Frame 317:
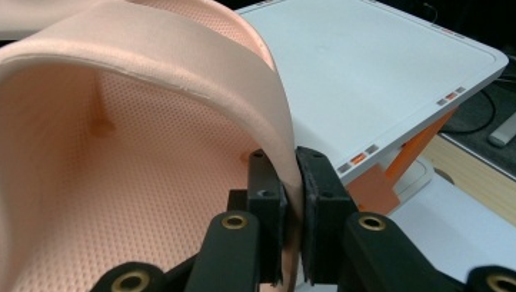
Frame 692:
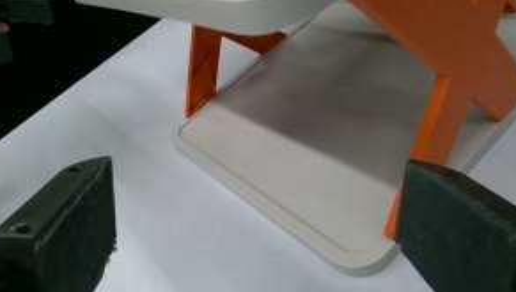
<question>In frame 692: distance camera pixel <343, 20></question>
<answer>418 mm</answer>
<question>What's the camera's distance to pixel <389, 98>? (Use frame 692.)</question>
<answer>313 mm</answer>
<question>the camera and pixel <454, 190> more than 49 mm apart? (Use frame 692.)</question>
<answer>Yes</answer>
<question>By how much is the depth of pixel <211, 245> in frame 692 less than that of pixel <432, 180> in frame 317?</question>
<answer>122 mm</answer>
